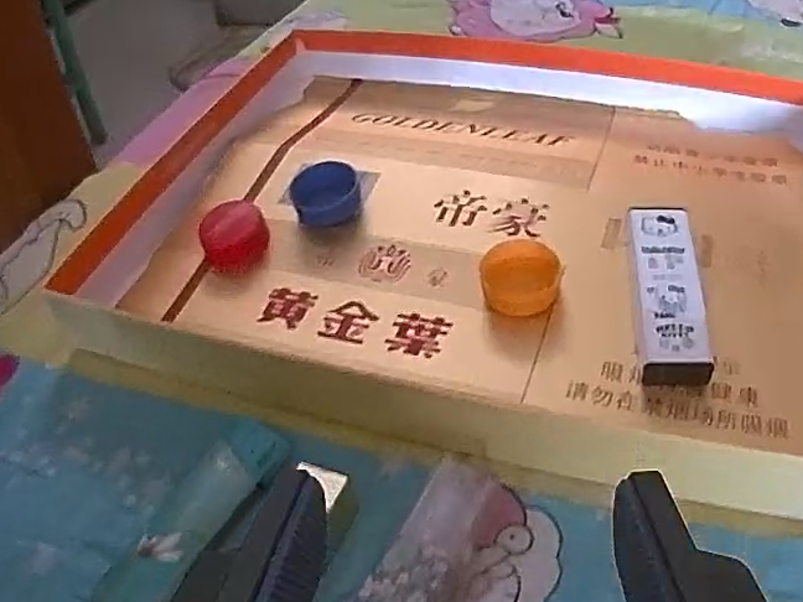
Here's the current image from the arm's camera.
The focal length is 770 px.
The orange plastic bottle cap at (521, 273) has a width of 3.0 centimeters.
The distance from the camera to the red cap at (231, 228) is 31.1 centimeters.
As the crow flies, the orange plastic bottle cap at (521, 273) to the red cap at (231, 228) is 12.4 centimeters.
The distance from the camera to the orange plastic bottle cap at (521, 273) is 28.6 centimeters.
